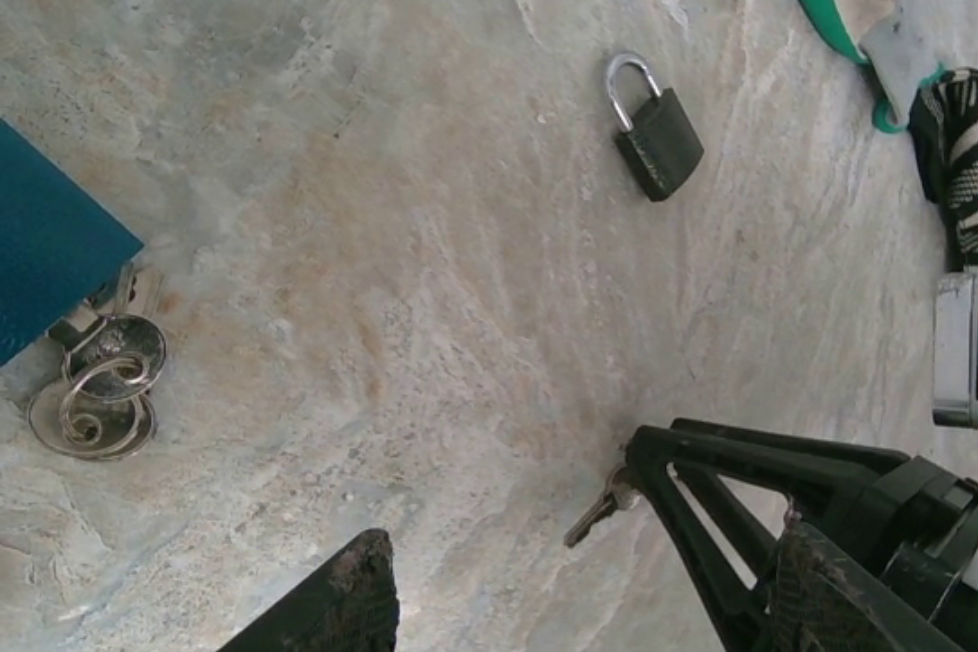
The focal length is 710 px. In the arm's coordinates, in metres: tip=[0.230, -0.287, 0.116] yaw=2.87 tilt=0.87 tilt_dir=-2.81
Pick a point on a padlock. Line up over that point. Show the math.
Padlock: pixel (652, 144)
Spot straight below the gripper: (275, 450)
Gap right in the picture ≈ 0.128 m
Gap up in the picture ≈ 0.091 m
Picture right, in the arm's axes = (cos(yaw), sin(yaw)) = (cos(2.87), sin(2.87)) = (-0.963, 0.268)
Picture up, in the arm's axes = (-sin(yaw), cos(yaw)) = (-0.268, -0.963)
Move = gap right × picture right + gap up × picture up = 0.128 × (-0.963, 0.268) + 0.091 × (-0.268, -0.963) = (-0.148, -0.053) m
Target = tip + move = (0.230, -0.287) + (-0.148, -0.053) = (0.082, -0.340) m
Distance to move = √((-0.148)² + (-0.053)²) = 0.157 m
Lined up before moving (within 0.02 m)? 0.157 ≥ 0.02, so no
